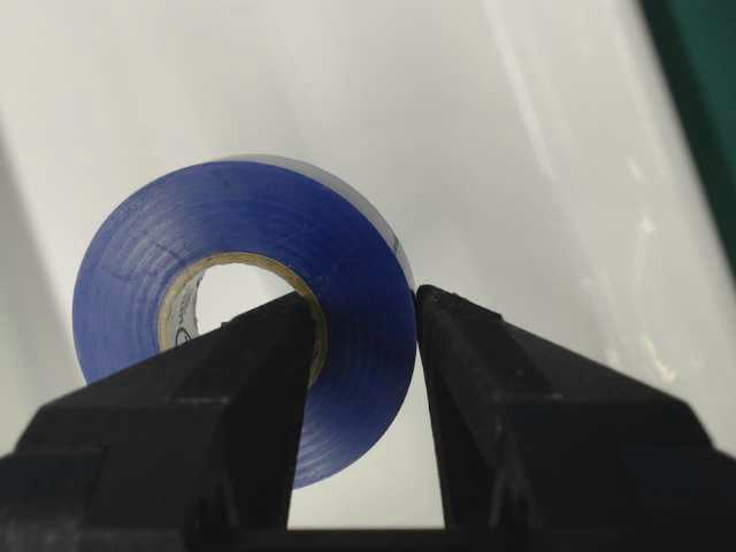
What's nearer the camera in this picture, point (266, 510) or point (422, 434)? Tell me briefly. Of point (266, 510) and point (422, 434), the lower depth value goes to point (266, 510).
What's the z-distance of point (399, 339) from the camera? No need to be exact. Tell me briefly. The depth of point (399, 339) is 150 millimeters.
How far off is point (399, 339) from point (553, 244)? No need to be exact. Tell me briefly. Straight-line distance, point (553, 244) to point (399, 339): 104 millimeters.
distance camera point (99, 163)
No need to be exact. Tell me briefly. The z-distance from the camera to point (99, 163) is 234 millimeters.
How far away does point (104, 150) sit from the point where this was shot? No need to be exact. Tell me briefly. Relative to the camera, point (104, 150) sits at a depth of 235 millimeters.
